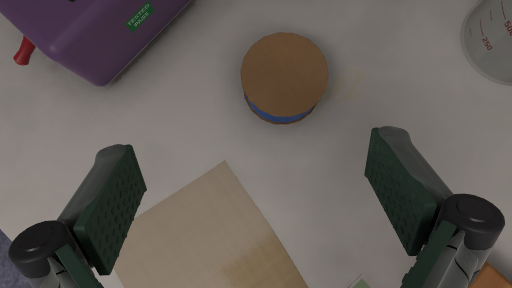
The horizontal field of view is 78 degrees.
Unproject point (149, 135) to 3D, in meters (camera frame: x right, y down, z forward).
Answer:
(-0.111, -0.009, 0.332)

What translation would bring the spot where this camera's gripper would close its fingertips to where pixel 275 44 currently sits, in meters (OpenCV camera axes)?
(0.019, -0.099, 0.163)

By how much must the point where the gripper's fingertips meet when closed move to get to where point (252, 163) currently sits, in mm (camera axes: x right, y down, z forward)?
(-2, 14, 189)

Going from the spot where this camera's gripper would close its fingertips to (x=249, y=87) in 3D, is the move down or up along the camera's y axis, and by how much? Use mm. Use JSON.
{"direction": "up", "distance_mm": 58}

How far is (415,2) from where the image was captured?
13.56 inches

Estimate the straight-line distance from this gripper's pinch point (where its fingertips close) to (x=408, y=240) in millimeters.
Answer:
65

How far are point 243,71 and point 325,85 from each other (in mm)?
77

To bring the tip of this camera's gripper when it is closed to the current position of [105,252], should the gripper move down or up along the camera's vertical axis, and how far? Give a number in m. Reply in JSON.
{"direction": "down", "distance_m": 0.029}

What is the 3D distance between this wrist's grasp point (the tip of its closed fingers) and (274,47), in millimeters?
190

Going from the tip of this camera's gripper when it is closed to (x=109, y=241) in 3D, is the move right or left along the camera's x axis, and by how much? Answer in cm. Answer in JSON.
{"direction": "left", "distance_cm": 4.8}

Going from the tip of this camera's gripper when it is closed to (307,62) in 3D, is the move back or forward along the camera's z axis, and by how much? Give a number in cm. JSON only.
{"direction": "forward", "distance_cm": 16.0}

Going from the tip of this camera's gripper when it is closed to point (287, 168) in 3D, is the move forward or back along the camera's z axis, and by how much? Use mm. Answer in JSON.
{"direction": "forward", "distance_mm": 187}

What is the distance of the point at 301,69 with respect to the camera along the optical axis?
0.296 metres

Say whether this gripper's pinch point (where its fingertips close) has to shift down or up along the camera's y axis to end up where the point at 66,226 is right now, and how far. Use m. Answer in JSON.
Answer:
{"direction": "down", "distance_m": 0.018}

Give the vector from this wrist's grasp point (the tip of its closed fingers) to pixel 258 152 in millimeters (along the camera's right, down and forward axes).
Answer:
(4, 3, 190)

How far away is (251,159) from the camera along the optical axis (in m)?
0.326

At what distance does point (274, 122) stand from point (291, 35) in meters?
0.086

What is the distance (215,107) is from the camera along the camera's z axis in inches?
13.15

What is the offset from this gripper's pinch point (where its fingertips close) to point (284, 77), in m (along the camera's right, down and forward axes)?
(0.027, -0.068, 0.159)
